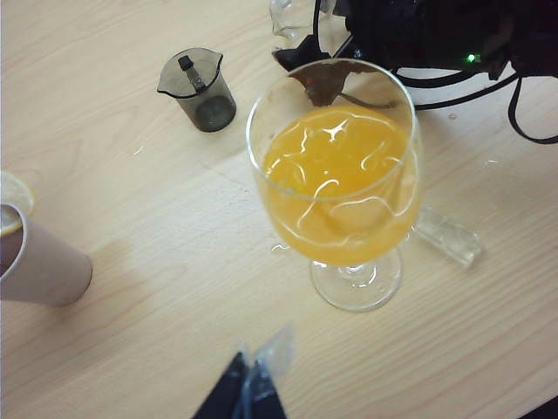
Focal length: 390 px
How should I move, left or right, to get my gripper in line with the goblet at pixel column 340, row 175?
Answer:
It's right for the goblet at pixel column 340, row 175.
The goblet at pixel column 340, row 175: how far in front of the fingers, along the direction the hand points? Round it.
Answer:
Roughly 10 centimeters ahead of the tips.
